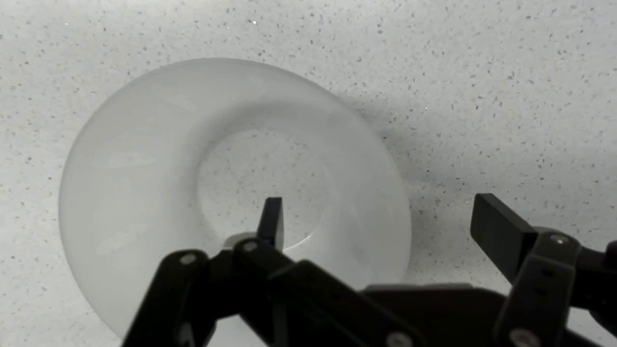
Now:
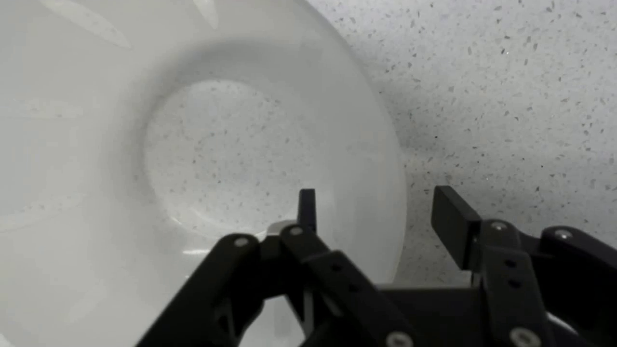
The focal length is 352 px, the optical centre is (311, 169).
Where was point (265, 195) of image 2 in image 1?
[295, 217]
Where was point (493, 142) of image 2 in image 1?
[471, 174]
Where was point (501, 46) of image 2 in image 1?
[476, 103]
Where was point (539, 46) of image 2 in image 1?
[504, 104]
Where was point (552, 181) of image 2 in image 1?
[516, 202]
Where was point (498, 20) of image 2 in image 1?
[473, 85]
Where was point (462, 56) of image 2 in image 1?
[447, 111]
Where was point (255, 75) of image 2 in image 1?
[288, 126]
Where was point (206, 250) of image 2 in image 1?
hidden
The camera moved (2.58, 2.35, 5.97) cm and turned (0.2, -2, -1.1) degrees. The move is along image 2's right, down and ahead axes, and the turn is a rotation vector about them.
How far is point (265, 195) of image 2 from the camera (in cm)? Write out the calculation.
In image 1: (295, 217)
Lens distortion: small
Corrected for the turn = (295, 217) rotated by (-0.2, 2, 1.1) degrees = (306, 218)
Disparity in x = 306 − 265 = 41 px
Pixels from centre = 306 − 311 = -5 px
Depth = (focal length × move right − pixels from centre × move ahead) ÷ disparity = (352 × 2.58 − (-5) × 5.97) ÷ 41 = (908.16 − (-29.85)) ÷ 41 = 938.01 ÷ 41 = 22.9 cm
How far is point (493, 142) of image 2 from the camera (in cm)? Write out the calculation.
In image 1: (471, 174)
Lens distortion: small
Corrected for the turn = (471, 174) rotated by (-0.2, 2, 1.1) degrees = (486, 179)
Disparity in y = 179 − 142 = 37 px
Pixels from centre = 179 − 169 = 10 px
Depth = (focal length × move down − pixels from centre × move ahead) ÷ disparity = (352 × 2.35 − 10 × 5.97) ÷ 37 = (827.2 − 59.7) ÷ 37 = 767.5 ÷ 37 = 20.7 cm
